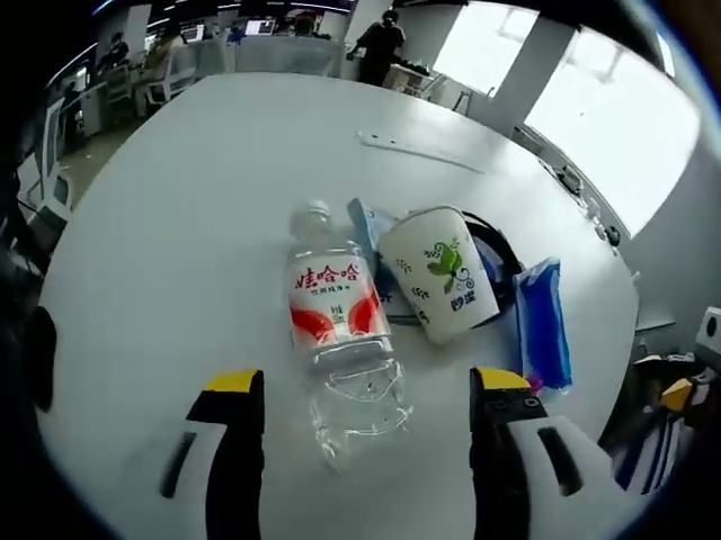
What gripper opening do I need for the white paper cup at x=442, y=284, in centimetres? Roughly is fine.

6 centimetres

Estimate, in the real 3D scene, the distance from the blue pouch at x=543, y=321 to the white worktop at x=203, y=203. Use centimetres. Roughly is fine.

35 centimetres

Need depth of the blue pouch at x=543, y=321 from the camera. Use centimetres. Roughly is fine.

17 centimetres

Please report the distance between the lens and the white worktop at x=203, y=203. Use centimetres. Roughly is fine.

19 centimetres

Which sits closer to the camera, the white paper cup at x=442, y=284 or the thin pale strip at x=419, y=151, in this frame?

the white paper cup

